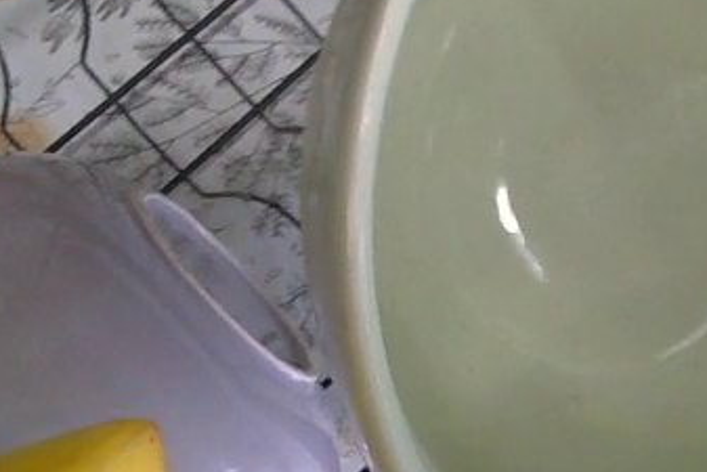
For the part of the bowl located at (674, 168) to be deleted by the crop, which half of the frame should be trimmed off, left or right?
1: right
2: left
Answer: 1: right
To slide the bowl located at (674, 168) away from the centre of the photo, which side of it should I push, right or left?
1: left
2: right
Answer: 1: left
